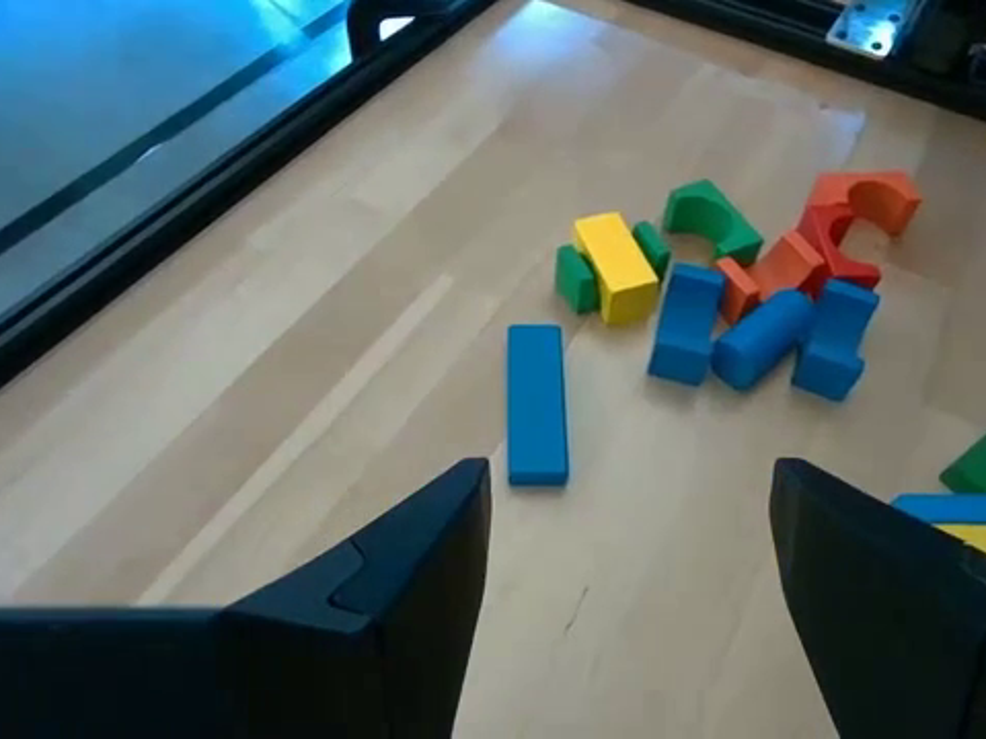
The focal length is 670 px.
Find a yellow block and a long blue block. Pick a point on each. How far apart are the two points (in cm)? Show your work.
Yellow block: pixel (629, 280), depth ≈ 37.1 cm
Long blue block: pixel (537, 393), depth ≈ 34.2 cm
Gap across the image ≈ 8.0 cm
Depth gap = 37.1 - 34.2 = 2.9 cm
Straight-line distance = √(gap across the image² + depth gap²) = √(8.0² + 2.9²) = 8.5 cm
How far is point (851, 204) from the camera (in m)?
0.44
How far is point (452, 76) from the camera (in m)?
0.52
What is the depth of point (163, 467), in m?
0.33
